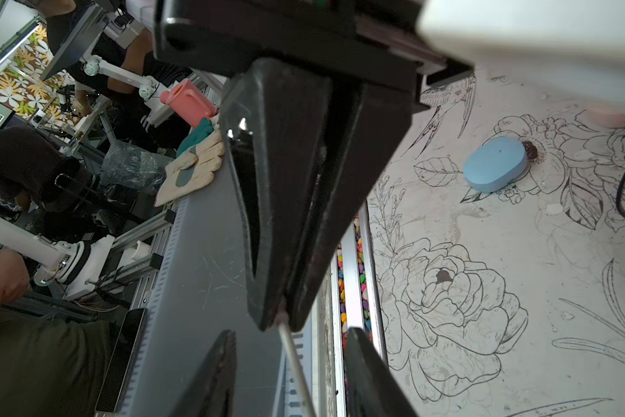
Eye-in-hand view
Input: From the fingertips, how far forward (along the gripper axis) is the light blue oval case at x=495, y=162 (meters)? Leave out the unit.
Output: 0.221
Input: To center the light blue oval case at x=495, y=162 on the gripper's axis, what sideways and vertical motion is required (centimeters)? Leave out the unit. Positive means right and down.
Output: [+20.8, +4.0]
